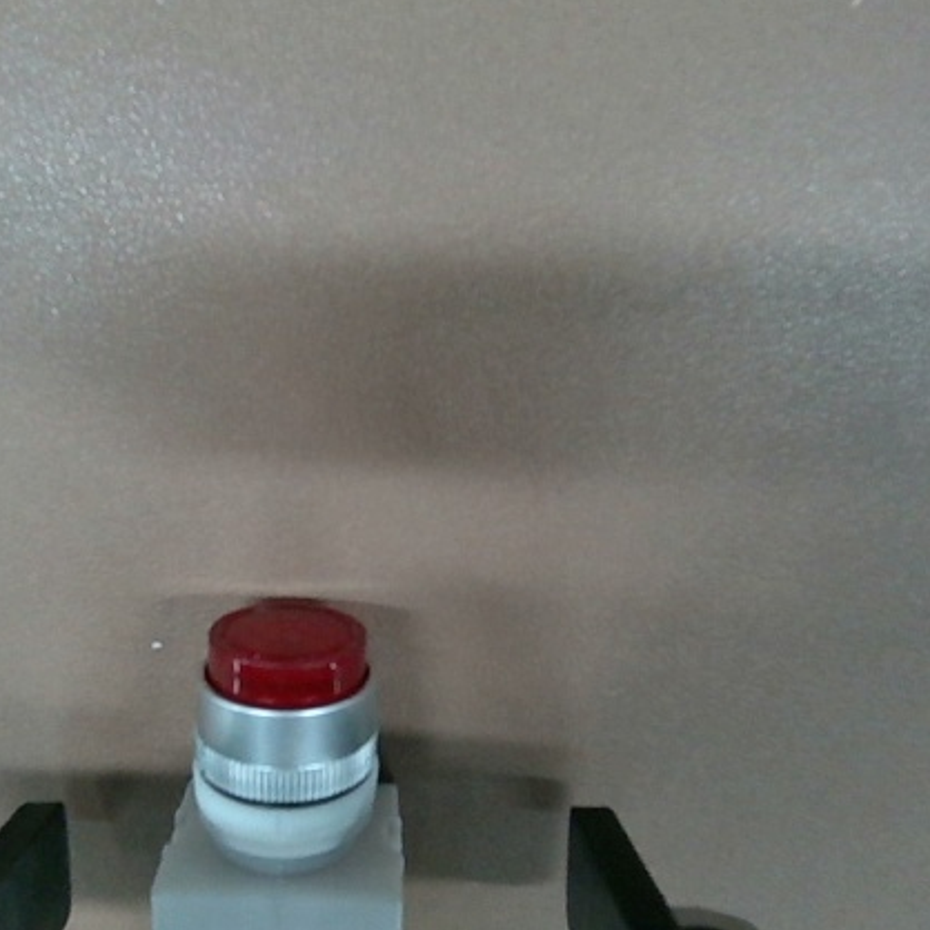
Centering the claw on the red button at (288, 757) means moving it 0.0 in left and 1.4 in up.
